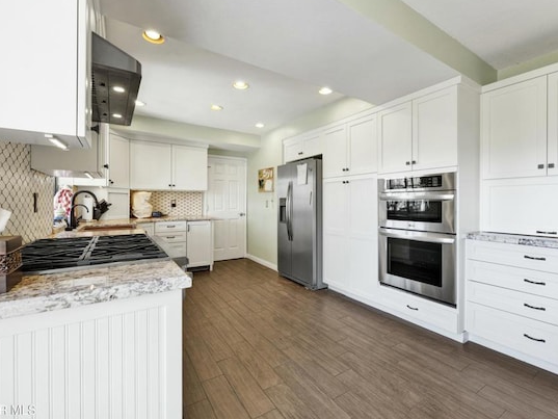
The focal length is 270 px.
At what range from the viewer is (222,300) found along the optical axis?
3.16 meters

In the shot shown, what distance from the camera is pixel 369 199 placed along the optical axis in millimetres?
2850

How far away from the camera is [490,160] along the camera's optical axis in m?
2.23

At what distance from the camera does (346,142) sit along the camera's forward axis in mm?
3122

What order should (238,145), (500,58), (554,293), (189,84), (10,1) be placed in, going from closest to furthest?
(10,1) → (554,293) → (500,58) → (189,84) → (238,145)

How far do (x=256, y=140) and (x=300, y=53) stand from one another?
318 centimetres

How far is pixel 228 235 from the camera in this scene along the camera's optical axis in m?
5.36

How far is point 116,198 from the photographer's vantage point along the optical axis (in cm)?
415

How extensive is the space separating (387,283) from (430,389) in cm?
110

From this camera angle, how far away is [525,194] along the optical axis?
205cm

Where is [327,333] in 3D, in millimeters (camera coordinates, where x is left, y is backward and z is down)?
(-443, -2359, 1106)

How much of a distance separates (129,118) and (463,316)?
2933 mm

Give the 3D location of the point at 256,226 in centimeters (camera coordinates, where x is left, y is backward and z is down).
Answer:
(43, -518, 32)

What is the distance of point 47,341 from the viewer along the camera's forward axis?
2.61ft

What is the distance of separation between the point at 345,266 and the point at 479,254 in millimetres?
1412

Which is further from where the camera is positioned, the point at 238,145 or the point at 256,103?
the point at 238,145

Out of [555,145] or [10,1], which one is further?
[555,145]

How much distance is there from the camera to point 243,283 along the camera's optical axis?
151 inches

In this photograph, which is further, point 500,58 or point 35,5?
point 500,58

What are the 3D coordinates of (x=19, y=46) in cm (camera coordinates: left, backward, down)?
(69, -75, -44)

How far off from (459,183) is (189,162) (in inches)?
158

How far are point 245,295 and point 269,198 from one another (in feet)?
6.41

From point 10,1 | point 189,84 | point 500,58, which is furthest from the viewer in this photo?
point 189,84
